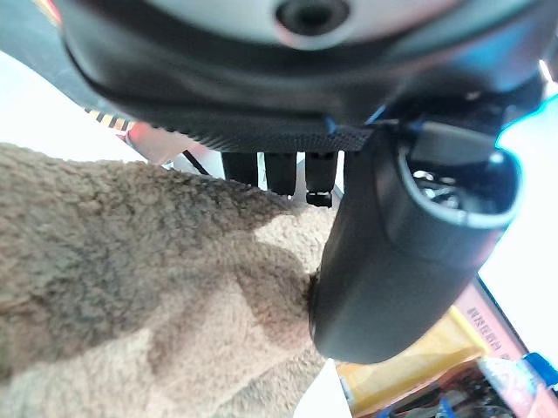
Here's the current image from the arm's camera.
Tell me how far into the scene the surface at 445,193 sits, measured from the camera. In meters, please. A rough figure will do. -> Estimated at 0.06 m.
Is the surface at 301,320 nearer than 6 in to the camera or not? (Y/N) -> Y
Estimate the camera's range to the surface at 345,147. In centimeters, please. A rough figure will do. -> I'd estimate 8 cm.
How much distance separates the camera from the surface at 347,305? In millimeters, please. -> It's roughly 76 mm from the lens.
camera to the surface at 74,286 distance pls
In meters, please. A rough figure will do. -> Looks like 0.08 m.
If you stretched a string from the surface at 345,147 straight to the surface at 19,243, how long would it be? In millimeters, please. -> 96 mm or so.
